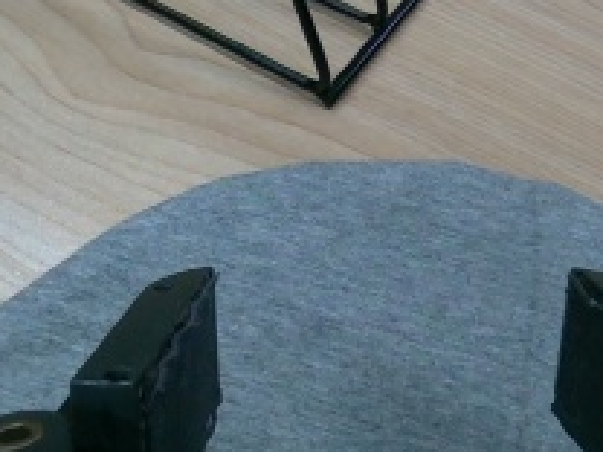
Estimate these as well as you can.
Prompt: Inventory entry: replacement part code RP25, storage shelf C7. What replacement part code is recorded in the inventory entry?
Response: RP25

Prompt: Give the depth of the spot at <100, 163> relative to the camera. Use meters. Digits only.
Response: 0.168

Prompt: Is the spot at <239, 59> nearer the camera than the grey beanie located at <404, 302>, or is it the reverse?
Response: grey beanie located at <404, 302>

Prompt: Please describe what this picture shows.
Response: The picture shows a rounded piece of heathered grey fabric on a light wood-grain surface, with part of a black wire-like frame above it and dark gripper fingers at the lower left and right edges.

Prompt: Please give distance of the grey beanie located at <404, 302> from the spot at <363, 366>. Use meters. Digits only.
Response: 0.019

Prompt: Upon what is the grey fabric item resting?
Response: A light wood-grain surface.

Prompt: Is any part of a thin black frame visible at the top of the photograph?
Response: Yes, part of a thin black frame is visible at the top.

